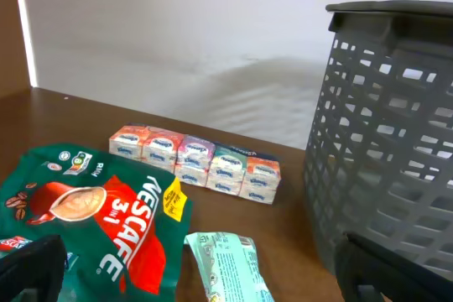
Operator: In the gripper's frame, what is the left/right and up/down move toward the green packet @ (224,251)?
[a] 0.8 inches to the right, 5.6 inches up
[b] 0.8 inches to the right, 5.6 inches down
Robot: b
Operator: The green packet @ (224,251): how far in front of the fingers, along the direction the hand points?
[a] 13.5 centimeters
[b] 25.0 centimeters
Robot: a
